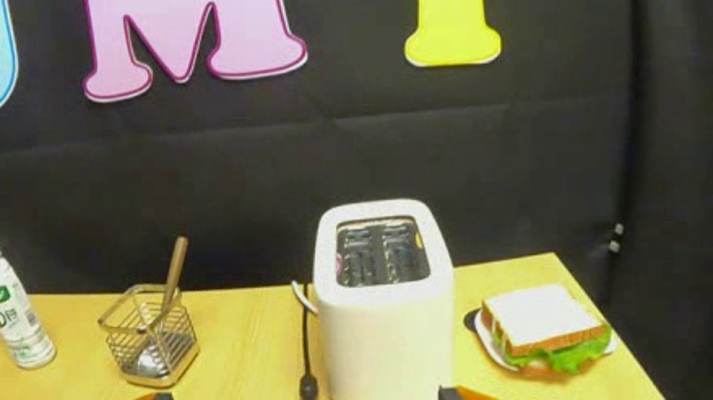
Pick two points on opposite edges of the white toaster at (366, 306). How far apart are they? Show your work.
True span ≈ 11.8 cm
Opposite edges: (318, 310), (454, 299)
Span in the image = √((454 - 318)² + (310 - 299)²) = 136 px
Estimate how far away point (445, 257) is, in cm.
47.1
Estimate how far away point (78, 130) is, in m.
0.835
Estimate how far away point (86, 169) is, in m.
0.858
